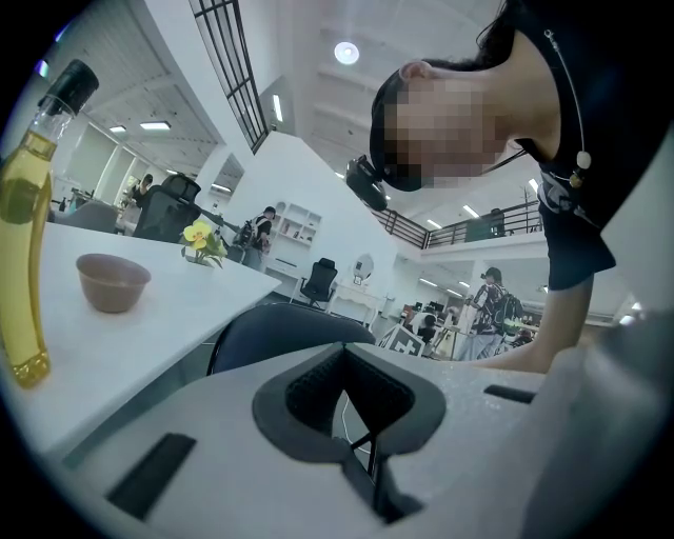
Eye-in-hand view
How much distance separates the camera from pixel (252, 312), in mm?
I'd estimate 292 mm.
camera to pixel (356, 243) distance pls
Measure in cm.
I'd estimate 323 cm.
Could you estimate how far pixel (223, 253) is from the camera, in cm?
Looks like 32 cm.
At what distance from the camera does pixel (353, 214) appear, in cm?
322 cm, roughly.
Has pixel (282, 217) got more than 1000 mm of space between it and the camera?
yes
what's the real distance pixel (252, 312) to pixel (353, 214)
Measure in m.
~3.19 m
